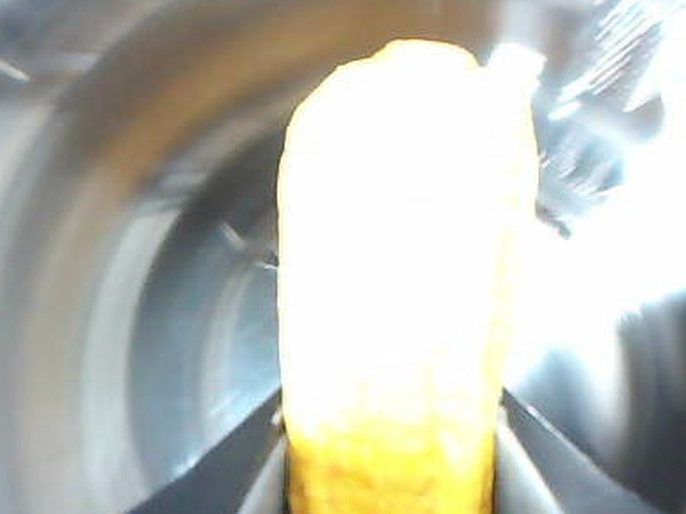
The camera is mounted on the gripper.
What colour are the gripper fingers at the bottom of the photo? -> Dark grey or black
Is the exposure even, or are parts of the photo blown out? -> Parts are badly overexposed
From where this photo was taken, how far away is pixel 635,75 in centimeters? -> Roughly 19.7 cm from the viewpoint.
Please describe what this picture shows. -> A long yellow object that looks like corn is held between two gripper fingers, with a shiny, round metal surface like a bowl or pot behind it.
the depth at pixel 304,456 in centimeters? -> Estimated at 10.8 cm.
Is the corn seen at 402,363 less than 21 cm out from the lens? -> yep
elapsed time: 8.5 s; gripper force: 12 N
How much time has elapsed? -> 8.5 s
